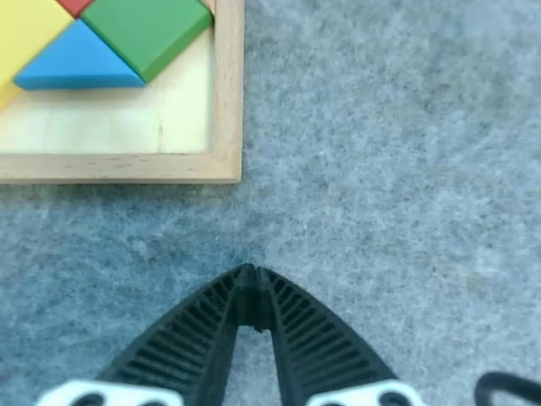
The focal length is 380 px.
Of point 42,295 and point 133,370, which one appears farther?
point 42,295

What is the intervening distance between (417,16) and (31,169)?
153 mm

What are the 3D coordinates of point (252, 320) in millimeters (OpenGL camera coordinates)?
(-8, -35, -113)

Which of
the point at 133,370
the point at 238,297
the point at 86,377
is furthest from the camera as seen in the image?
the point at 86,377

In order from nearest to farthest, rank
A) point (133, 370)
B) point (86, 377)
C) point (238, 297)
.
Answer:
1. point (133, 370)
2. point (238, 297)
3. point (86, 377)

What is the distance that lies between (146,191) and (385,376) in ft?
0.337

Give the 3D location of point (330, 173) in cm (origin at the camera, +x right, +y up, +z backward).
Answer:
(1.9, 1.1, -14.0)

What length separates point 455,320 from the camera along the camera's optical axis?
13.1cm

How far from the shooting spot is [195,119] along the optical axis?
0.140 meters

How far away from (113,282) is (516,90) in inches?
6.40

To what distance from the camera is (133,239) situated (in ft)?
0.456

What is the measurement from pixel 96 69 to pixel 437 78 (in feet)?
0.408

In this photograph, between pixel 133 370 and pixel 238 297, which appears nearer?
pixel 133 370

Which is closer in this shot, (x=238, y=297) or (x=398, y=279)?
(x=238, y=297)

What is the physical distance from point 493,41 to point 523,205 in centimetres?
6.2

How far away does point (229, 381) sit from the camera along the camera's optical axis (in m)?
0.129

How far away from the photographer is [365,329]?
5.19 inches

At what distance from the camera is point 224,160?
0.438 ft

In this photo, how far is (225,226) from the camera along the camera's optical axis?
139mm

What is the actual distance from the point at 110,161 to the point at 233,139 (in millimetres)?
45

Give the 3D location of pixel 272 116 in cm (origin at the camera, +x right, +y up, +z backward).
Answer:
(-0.3, 3.3, -14.4)

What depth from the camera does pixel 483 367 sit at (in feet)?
0.419

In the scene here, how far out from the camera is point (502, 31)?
0.144 m
